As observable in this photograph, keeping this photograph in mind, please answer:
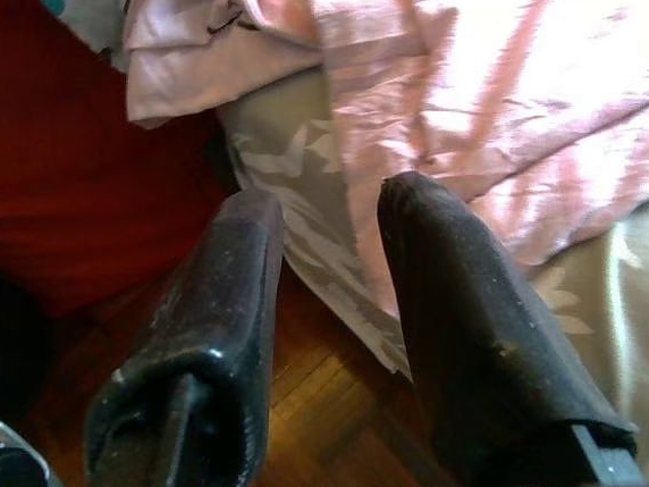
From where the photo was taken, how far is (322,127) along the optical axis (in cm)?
27.4

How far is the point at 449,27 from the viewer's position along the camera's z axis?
0.229 metres

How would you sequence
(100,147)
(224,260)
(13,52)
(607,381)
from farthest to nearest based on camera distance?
(100,147) → (13,52) → (607,381) → (224,260)

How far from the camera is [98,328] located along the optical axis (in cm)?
78.1

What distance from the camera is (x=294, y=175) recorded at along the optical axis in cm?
31.7

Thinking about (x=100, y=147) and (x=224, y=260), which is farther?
(x=100, y=147)

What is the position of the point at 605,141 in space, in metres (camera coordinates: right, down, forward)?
(0.130, -0.047, 0.206)

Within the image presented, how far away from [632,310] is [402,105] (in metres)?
0.146

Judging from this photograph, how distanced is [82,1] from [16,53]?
0.446ft

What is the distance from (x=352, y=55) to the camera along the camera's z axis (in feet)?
0.799

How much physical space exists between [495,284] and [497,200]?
0.161 metres

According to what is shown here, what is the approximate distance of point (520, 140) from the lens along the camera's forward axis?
21.0 cm

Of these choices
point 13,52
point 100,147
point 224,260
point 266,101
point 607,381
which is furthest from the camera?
point 100,147

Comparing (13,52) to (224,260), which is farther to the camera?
(13,52)

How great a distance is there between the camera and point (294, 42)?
264mm

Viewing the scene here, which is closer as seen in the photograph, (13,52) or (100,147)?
(13,52)

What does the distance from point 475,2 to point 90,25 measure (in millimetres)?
294

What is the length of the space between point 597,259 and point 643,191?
0.037 m

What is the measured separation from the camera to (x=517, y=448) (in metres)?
0.072

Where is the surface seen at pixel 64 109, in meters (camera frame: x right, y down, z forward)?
(-0.279, -0.143, 0.477)

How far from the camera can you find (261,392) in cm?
6.8

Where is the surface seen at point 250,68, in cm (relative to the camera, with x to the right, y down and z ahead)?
(-4.9, -11.3, 28.8)

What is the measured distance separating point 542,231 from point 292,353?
19.11 inches
